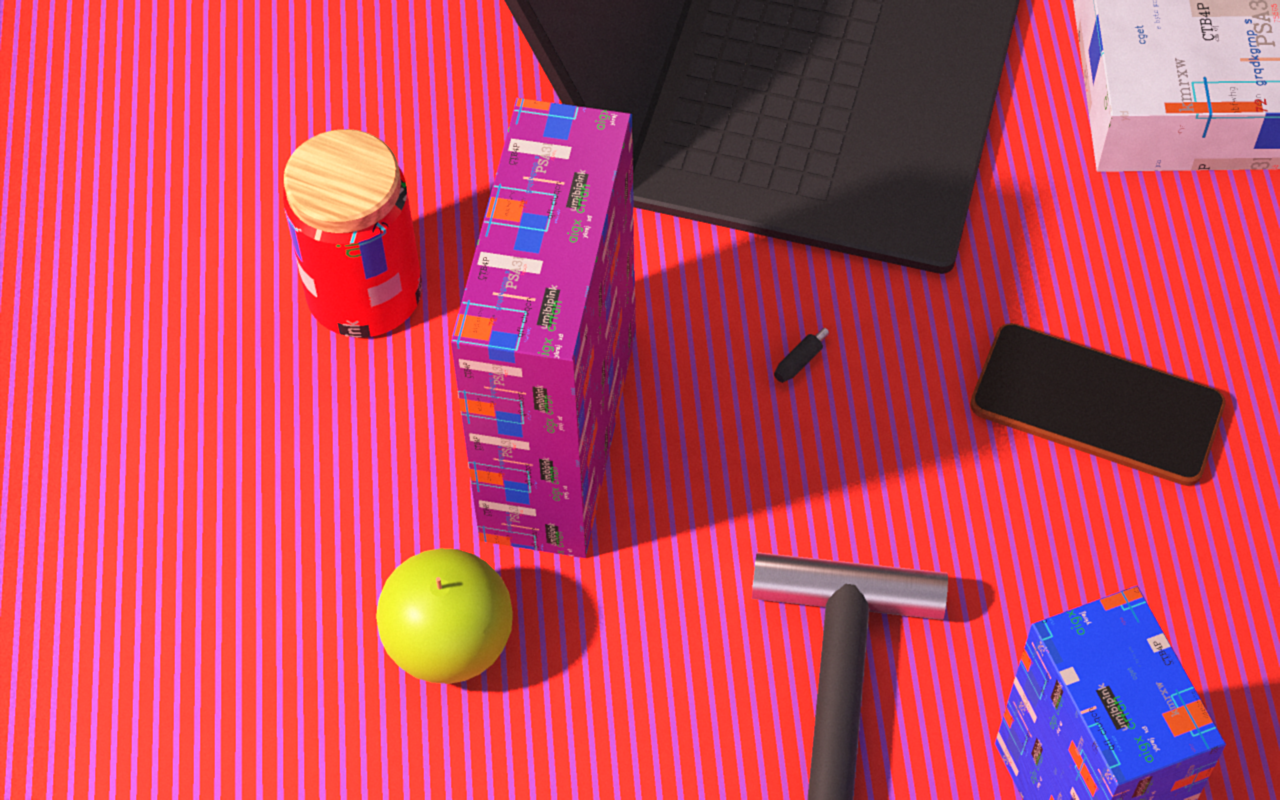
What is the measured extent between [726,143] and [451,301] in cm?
20.8

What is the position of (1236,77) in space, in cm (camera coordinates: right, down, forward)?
(37.7, -20.4, 147.4)

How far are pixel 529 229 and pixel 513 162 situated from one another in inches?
1.77

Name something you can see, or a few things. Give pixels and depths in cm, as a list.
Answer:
- phone [1098,404]: 140.9 cm

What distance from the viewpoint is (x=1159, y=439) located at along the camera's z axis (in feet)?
4.579

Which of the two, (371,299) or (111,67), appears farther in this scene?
(111,67)

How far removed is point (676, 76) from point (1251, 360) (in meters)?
0.412

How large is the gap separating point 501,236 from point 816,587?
281 mm

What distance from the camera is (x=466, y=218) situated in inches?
58.84

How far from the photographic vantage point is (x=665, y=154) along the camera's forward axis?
150.4cm

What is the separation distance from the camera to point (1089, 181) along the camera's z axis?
1505mm

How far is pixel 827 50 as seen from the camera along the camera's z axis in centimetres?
154.7

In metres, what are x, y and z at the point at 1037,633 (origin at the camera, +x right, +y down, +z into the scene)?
(0.199, 0.117, 1.169)

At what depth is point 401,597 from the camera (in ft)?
4.208

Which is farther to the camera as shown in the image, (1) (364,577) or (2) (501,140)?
(2) (501,140)

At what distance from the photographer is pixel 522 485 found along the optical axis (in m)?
1.304

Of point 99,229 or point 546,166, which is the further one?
point 99,229

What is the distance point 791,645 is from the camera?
1.337 metres
